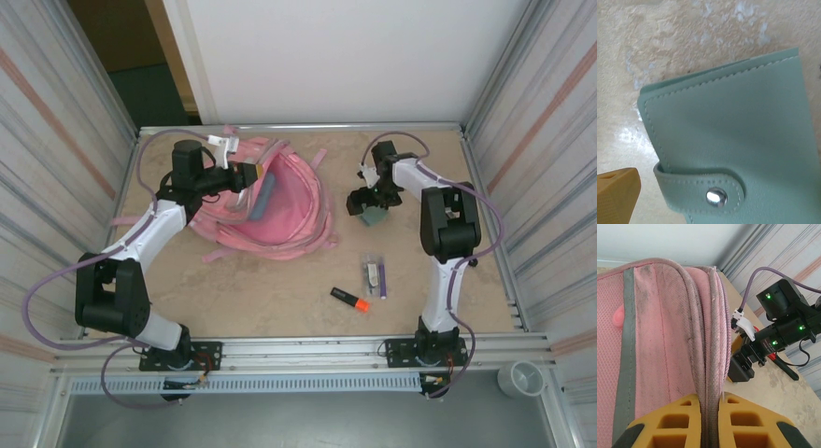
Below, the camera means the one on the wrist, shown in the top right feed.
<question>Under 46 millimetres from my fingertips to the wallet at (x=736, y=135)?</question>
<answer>yes</answer>
